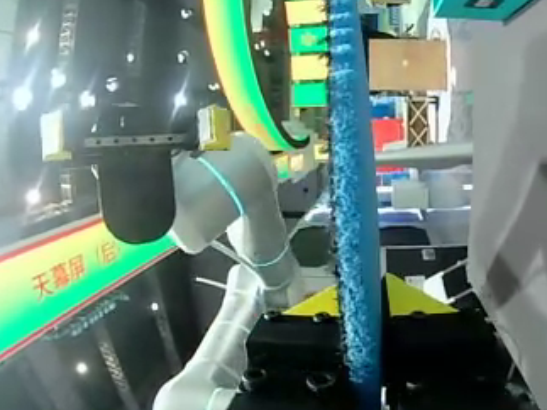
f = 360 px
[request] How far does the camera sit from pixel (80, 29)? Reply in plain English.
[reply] About 4.50 m from the camera.
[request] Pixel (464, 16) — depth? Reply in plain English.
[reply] Maybe 0.49 m.
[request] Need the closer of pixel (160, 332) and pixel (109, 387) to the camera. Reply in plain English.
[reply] Pixel (109, 387), I think.
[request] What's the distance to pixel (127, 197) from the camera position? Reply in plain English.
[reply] It's 0.28 m away.
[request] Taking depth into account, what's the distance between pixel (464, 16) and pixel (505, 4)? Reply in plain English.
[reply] Around 0.09 m.
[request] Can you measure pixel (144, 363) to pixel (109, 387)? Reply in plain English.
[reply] 1.03 m
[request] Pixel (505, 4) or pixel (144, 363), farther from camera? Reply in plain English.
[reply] I think pixel (144, 363).
